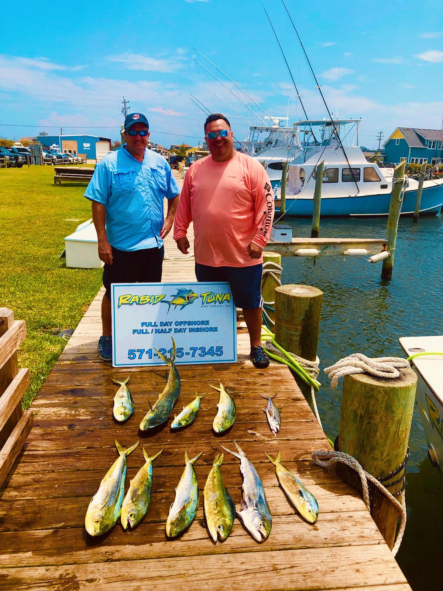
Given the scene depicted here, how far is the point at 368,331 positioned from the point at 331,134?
17798 millimetres

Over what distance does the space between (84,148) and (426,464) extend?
84728 millimetres

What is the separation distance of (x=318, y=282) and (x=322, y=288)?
0.60 metres

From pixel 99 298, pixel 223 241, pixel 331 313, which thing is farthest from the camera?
pixel 331 313

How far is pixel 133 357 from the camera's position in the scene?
11.3 ft

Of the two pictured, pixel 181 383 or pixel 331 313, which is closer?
pixel 181 383

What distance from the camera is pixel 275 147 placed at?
82.0 ft

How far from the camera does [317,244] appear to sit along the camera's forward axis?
8.66 metres

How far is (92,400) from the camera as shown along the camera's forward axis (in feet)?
9.62

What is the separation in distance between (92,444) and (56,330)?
111 inches

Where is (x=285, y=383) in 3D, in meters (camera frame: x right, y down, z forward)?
(0.51, 0.71, 3.25)

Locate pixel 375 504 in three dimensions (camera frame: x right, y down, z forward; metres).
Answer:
(0.88, 1.18, 2.29)

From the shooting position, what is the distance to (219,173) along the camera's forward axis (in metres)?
3.03

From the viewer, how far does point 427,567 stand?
298 centimetres

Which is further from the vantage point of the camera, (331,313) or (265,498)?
(331,313)

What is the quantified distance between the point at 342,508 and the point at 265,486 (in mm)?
399

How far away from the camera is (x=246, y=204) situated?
3051mm

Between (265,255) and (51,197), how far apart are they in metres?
14.4

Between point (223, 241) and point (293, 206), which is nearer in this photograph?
point (223, 241)

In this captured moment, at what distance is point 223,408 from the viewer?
9.11 feet

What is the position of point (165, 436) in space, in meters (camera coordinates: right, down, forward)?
(-0.36, 0.89, 2.57)

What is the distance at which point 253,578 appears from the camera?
166 centimetres

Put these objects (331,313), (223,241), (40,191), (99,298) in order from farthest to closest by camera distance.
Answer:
(40,191)
(331,313)
(99,298)
(223,241)
